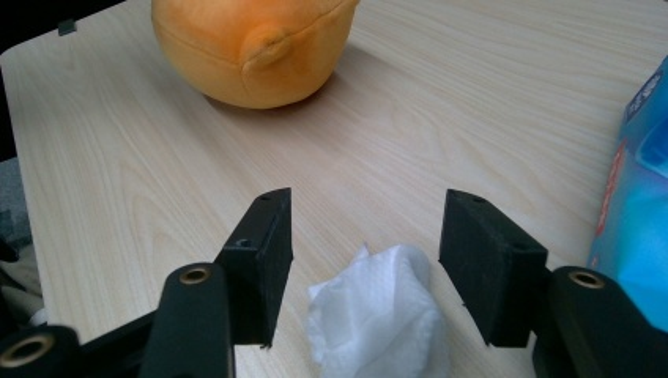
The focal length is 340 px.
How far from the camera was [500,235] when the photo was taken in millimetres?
73

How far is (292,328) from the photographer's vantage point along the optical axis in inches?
6.44

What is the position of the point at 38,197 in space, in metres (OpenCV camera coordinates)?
(-0.219, 0.007, 0.252)

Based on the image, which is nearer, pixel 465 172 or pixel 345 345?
pixel 345 345

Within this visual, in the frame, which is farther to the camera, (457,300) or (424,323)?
(457,300)

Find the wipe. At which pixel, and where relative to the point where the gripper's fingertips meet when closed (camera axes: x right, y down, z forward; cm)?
[378,314], offset (0.9, 4.4, 2.6)

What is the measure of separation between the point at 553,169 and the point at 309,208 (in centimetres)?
14.4

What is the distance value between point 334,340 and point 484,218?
0.089 meters

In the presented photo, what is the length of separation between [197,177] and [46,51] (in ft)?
1.186

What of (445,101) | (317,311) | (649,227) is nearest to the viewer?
(649,227)

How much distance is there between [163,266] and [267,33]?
147 mm

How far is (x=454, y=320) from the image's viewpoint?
0.506 ft

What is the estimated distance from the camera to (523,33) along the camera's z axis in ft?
0.938

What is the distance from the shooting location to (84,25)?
46.1 centimetres

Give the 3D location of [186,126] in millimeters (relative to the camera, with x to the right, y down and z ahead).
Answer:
(-119, -50, 277)

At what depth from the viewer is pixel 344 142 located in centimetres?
23.7

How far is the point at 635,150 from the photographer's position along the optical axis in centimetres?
14.5

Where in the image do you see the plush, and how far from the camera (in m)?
[252, 48], 0.199 m

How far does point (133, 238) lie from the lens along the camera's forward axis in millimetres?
214
